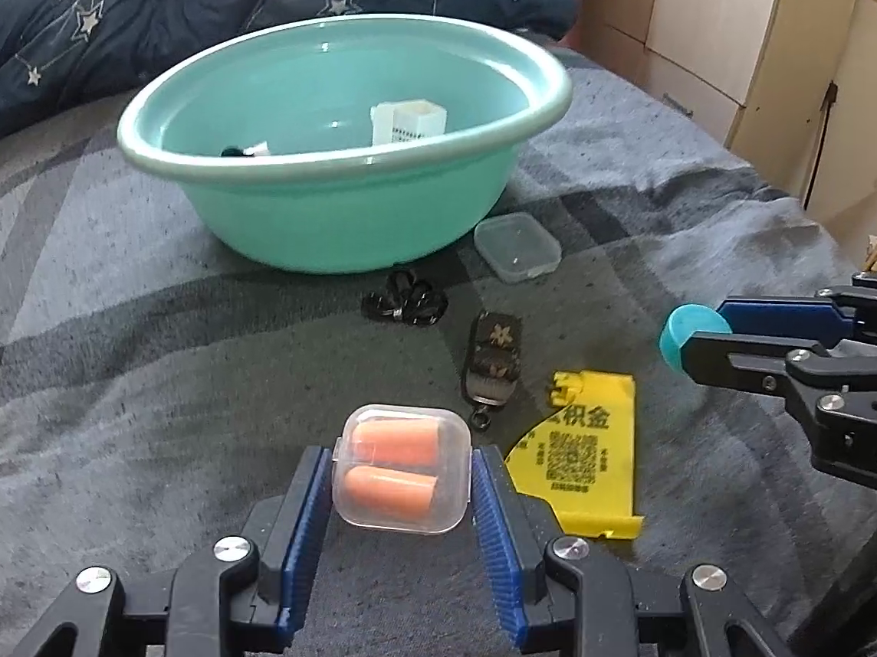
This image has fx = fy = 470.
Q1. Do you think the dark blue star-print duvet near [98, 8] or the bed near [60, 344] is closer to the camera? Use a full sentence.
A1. Between the bed near [60, 344] and the dark blue star-print duvet near [98, 8], the nearer to the camera turns out to be the bed.

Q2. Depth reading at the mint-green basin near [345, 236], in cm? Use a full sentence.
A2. The mint-green basin near [345, 236] is at a depth of 22.2 cm.

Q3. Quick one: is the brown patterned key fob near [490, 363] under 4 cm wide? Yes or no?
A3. Yes.

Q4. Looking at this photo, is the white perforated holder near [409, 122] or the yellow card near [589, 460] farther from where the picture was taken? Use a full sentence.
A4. Looking at the white perforated holder near [409, 122] and the yellow card near [589, 460], the one further back is the white perforated holder.

